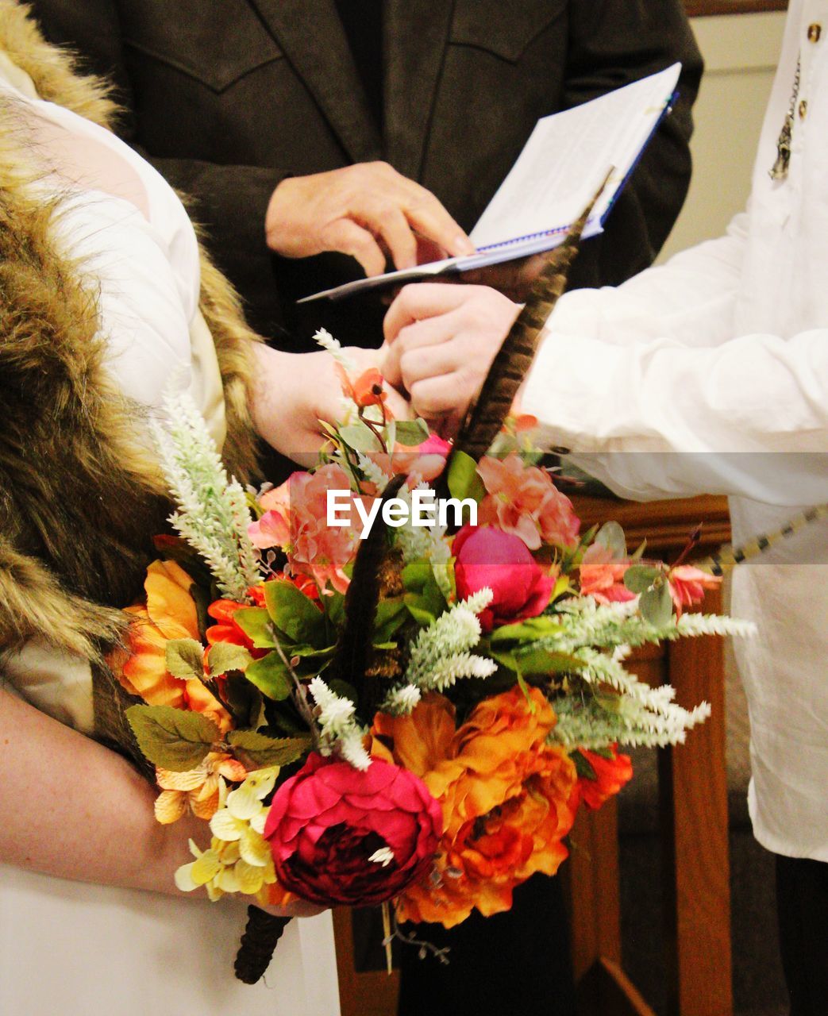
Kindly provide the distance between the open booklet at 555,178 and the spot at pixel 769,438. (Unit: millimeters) 272
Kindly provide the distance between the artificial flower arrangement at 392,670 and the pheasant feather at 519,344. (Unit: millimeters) 191
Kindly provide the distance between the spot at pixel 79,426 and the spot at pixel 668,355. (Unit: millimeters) 413
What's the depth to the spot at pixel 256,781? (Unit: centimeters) 78.3
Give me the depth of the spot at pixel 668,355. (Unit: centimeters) 99.1
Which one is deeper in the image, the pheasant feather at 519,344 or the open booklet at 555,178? open booklet
